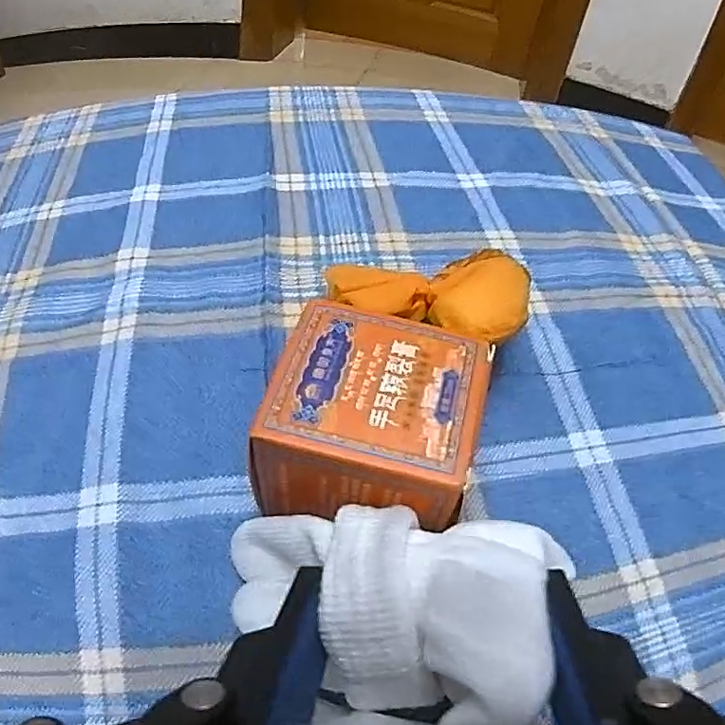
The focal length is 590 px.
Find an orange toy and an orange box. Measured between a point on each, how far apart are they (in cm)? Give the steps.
Orange toy: at (479, 296), depth ≈ 16.8 cm
Orange box: at (368, 412), depth ≈ 12.5 cm
Difference in the image plane ≈ 4.5 cm
Depth difference = 16.8 - 12.5 = 4.3 cm
Straight-line distance = √(difference in the image plane² + depth difference²) = √(4.5² + 4.3²) = 6.2 cm
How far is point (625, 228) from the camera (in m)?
0.265
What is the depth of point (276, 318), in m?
0.194
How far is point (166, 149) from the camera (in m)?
0.243
